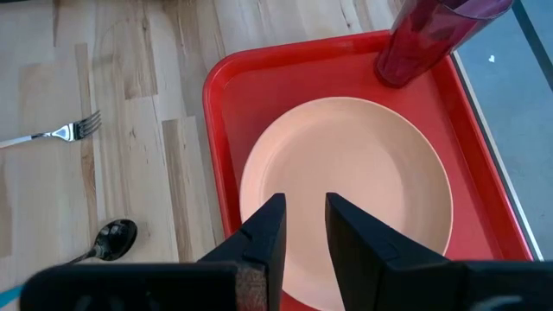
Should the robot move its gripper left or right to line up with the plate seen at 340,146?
right

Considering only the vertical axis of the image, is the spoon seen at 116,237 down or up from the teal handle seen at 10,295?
up

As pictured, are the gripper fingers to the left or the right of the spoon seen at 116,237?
right

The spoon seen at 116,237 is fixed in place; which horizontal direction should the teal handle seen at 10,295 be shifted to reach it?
right

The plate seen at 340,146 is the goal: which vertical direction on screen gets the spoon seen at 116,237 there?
up

